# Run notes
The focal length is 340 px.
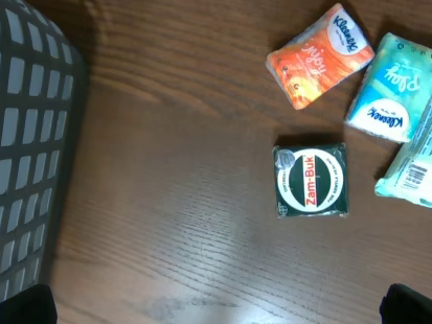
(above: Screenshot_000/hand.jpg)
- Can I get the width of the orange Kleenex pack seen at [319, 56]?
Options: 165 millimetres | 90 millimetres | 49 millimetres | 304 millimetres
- 49 millimetres
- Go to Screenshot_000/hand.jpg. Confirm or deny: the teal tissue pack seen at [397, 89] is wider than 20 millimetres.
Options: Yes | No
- Yes
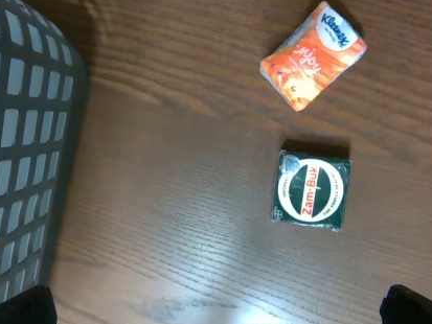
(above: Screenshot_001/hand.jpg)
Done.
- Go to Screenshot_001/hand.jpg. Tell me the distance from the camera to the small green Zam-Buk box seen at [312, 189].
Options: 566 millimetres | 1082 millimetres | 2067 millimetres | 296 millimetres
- 296 millimetres
